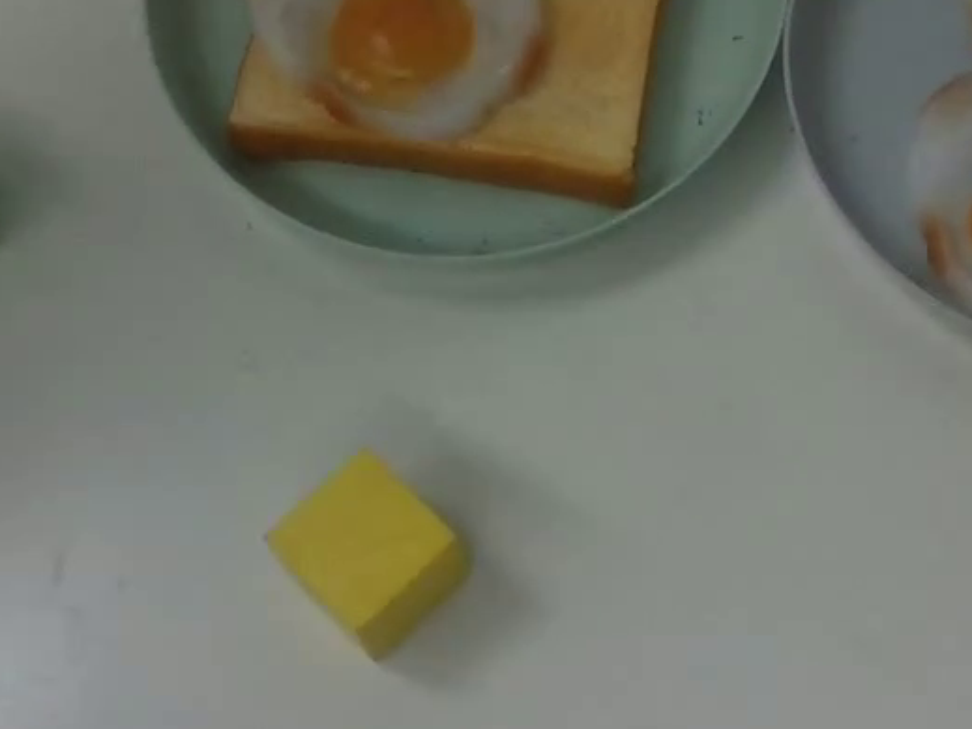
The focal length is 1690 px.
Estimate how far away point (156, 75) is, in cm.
48.4
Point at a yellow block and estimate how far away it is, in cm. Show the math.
Location: (362, 540)
Edges: (313, 492), (429, 611)
Size in the image = √((429 − 313)² + (611 − 492)²) = 166 px
Real size ≈ 4.3 cm
Distance = focal length × real size ÷ size in the image = 1690 × 4.3 ÷ 166 = 43.8 cm
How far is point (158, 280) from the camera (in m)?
0.486
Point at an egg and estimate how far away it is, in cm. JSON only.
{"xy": [396, 6], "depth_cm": 48.0}
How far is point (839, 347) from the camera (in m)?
0.474
